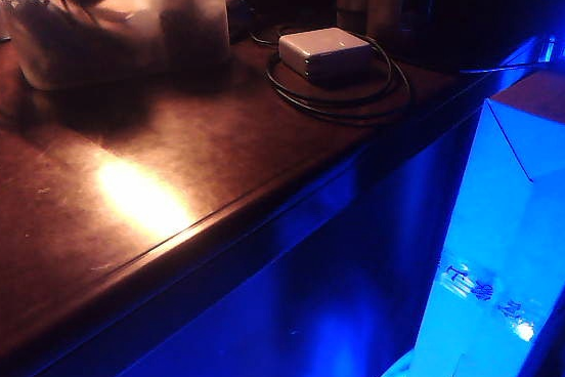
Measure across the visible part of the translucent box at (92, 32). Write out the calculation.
True span ≈ 21.1 cm
Edges: (11, 37), (227, 24)
Span in the image = √((227 − 11)² + (37 − 24)²) = 216 px
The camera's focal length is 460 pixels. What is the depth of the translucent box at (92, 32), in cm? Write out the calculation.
Distance = focal length × true span ÷ span in the image = 460 × 21.1 ÷ 216 = 44.9 cm
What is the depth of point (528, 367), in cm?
49.8
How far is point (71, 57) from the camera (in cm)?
46.2
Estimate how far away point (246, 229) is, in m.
0.316
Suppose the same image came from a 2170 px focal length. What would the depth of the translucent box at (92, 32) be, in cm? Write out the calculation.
Distance = focal length × true span ÷ span in the image = 2170 × 21.1 ÷ 216 = 212.0 cm
